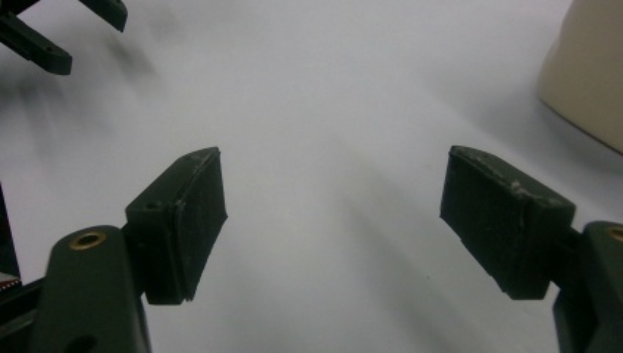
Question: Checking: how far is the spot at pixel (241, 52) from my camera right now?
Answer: 26.2 cm.

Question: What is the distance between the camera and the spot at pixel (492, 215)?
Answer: Roughly 8.2 cm from the viewpoint.

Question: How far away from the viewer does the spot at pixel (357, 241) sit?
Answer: About 16.7 cm.

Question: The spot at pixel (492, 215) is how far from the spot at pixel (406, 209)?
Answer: Close to 8.7 cm.

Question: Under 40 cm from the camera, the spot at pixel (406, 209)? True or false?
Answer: True.

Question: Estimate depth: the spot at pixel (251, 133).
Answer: It's roughly 21.9 cm from the lens.

